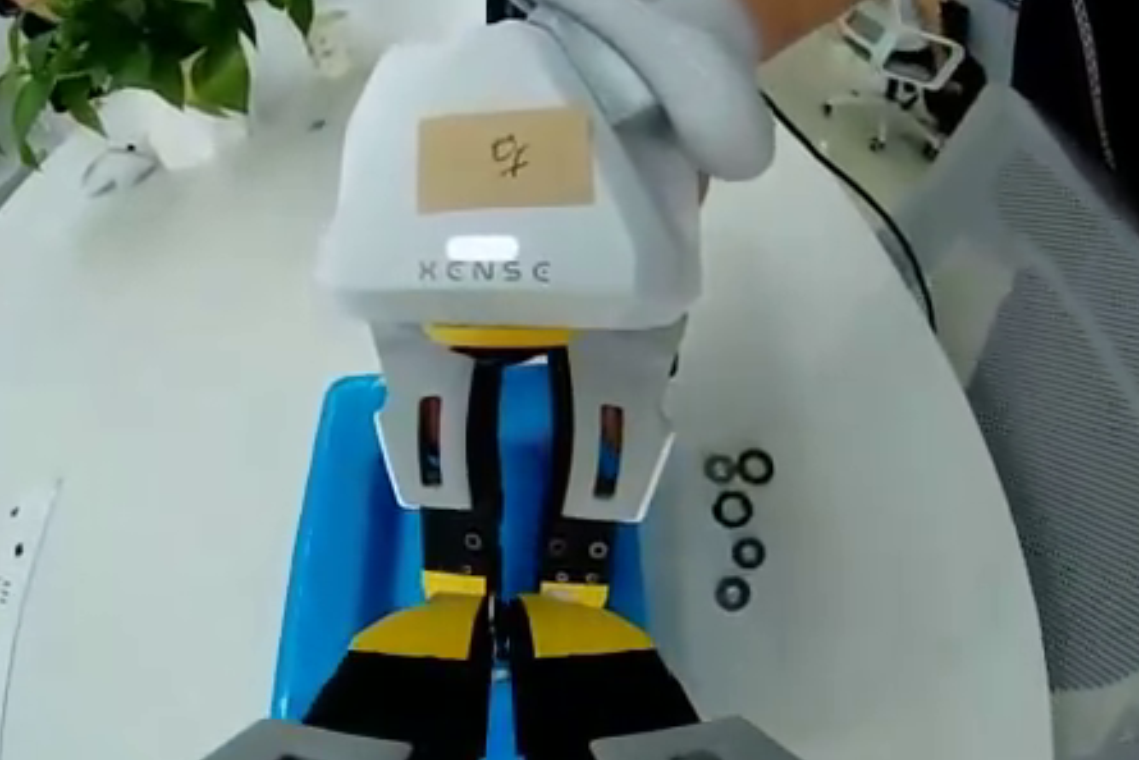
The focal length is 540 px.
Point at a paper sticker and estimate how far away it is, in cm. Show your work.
Location: (490, 159)
Endpoints: (418, 164), (592, 155)
Size in pixels = sqrt((592 - 418)^2 + (164 - 155)^2) = 174 px
True size: about 2.5 cm
Distance = focal length * true size / size in pixels = 540 * 2.5 / 174 = 7.8 cm
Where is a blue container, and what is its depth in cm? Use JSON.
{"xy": [359, 556], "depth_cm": 21.4}
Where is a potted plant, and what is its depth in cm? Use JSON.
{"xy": [154, 16], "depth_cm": 33.0}
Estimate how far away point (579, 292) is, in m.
0.07
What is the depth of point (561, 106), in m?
0.07
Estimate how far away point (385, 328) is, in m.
0.15
